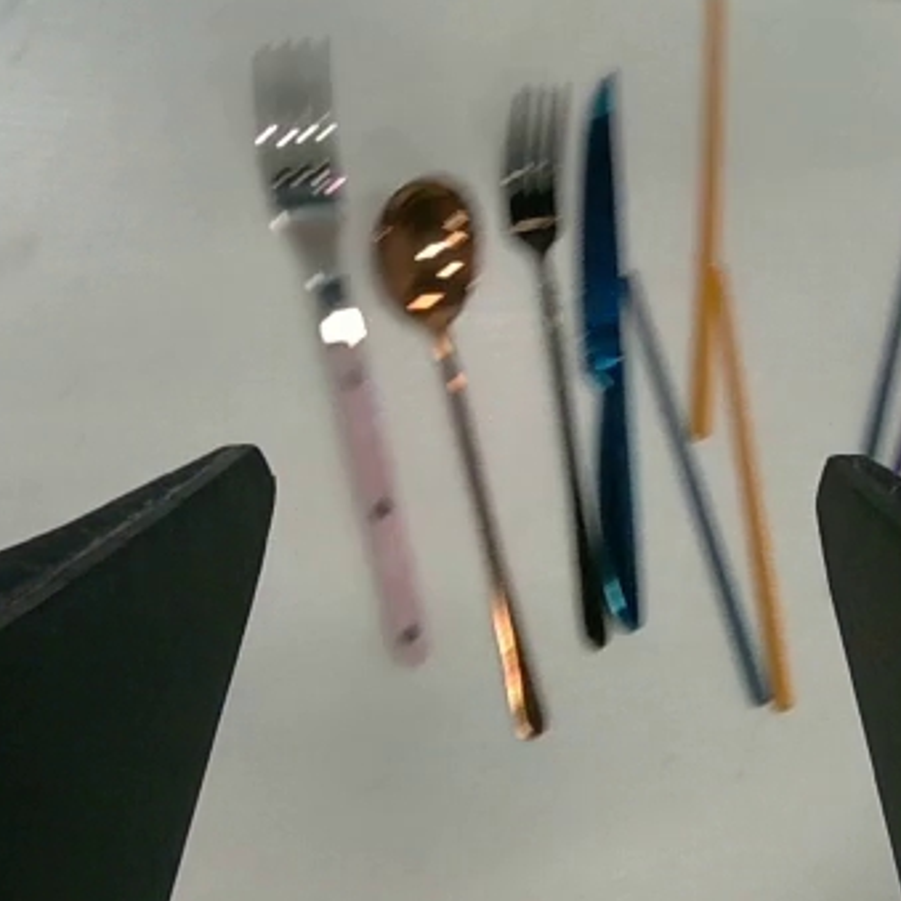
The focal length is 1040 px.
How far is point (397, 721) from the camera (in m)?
0.363
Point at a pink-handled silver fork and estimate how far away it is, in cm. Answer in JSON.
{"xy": [291, 73], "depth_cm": 35.1}
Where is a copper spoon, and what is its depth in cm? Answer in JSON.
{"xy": [426, 229], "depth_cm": 34.6}
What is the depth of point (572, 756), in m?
0.393
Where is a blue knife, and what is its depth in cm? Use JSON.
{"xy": [604, 269], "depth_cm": 40.2}
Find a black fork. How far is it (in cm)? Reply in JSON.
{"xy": [532, 152], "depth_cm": 38.9}
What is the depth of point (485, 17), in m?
0.383
